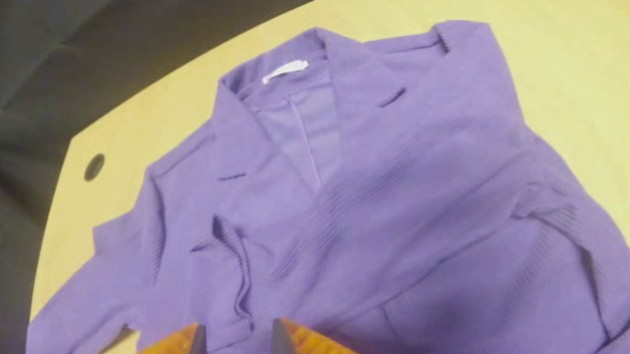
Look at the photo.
| the notched collar at column 337, row 61 z-depth | 30.0 cm |
| the point at column 246, row 321 ↔ the notched collar at column 337, row 61 distance | 27.3 cm |
| the point at column 189, row 1 observed depth | 37.9 cm |
| the point at column 393, row 287 or the point at column 43, row 89 nearer camera | the point at column 393, row 287 |
